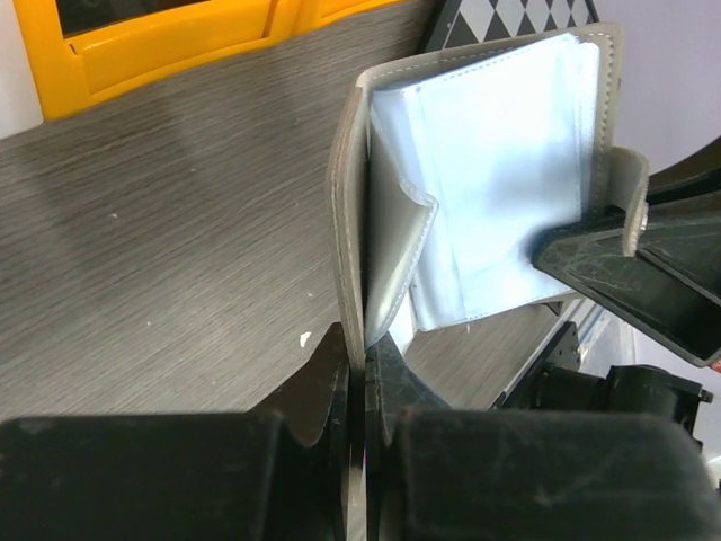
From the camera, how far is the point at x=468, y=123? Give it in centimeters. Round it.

15 centimeters

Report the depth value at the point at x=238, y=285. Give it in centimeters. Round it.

27 centimeters

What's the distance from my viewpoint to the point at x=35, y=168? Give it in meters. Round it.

0.20 meters

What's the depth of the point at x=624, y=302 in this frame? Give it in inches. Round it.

7 inches

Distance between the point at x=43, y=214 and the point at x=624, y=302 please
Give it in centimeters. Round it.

23 centimeters

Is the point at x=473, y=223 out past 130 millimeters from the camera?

Yes

